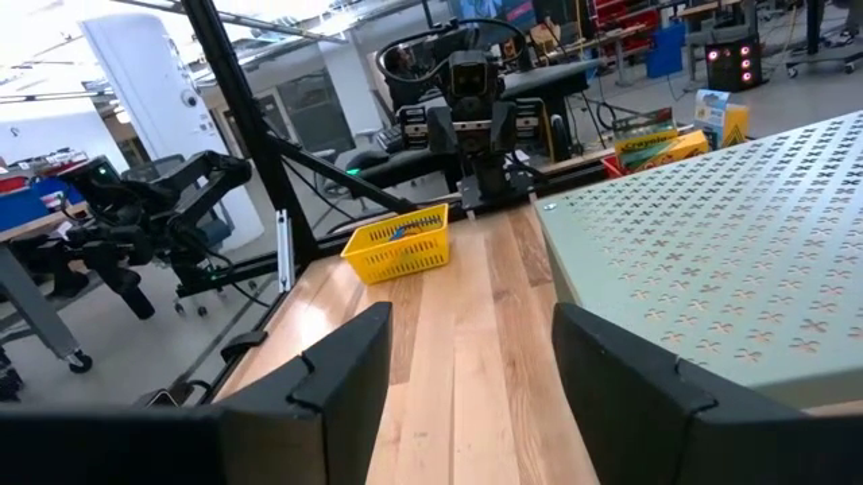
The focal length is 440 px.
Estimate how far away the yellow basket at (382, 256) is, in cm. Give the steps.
Actual span ~ 14.4 cm
Edges: (347, 260), (447, 233)
Span in pixels = sqrt((447 - 347)**2 + (260 - 233)**2) = 104 px
Distance = focal length * actual span / span in pixels = 440 * 14.4 / 104 = 60.9 cm
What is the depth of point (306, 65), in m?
4.050
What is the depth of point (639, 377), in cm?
6.8
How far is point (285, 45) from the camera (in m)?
4.043
